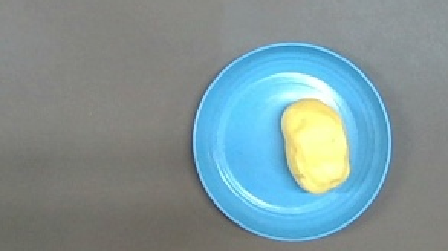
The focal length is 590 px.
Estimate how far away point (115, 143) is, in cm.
63.0
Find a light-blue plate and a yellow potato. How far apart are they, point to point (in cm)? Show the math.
Light-blue plate: pixel (237, 138), depth: about 61.5 cm
Yellow potato: pixel (315, 138), depth: about 56.5 cm
Difference across the image: about 7.4 cm
Depth difference = 61.5 - 56.5 = 5.0 cm
Straight-line distance = sqrt(difference across the image^2 + depth difference^2) = sqrt(7.4^2 + 5.0^2) = 8.9 cm
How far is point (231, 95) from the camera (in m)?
0.614
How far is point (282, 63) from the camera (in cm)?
61.3
